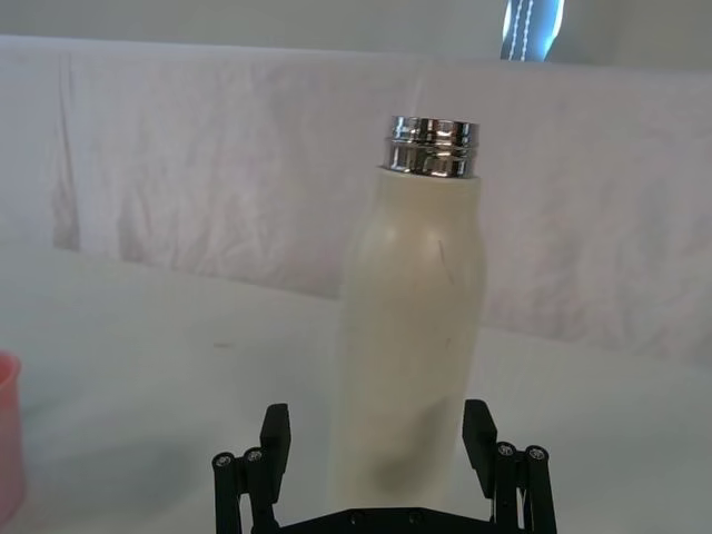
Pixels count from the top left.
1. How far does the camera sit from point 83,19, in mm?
Its depth is about 935 mm.
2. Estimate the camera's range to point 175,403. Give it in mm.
348 mm from the camera.
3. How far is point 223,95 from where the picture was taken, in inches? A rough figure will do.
24 in or so.
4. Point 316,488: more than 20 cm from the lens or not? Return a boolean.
True
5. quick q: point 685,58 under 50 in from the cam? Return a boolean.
True
